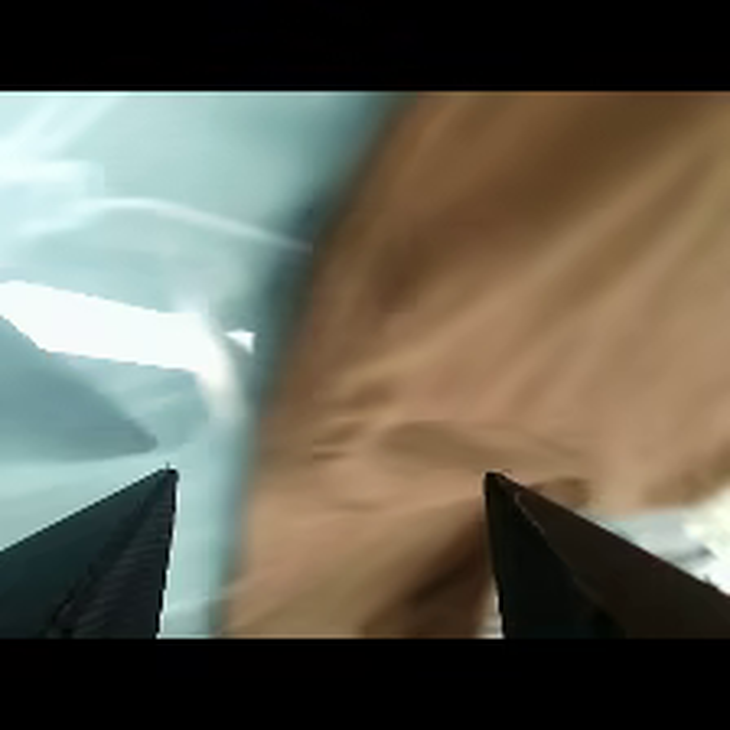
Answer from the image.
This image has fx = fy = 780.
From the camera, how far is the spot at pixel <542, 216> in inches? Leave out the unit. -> 8.0
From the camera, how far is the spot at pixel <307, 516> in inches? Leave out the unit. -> 9.4
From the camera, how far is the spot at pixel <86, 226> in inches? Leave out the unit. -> 5.2
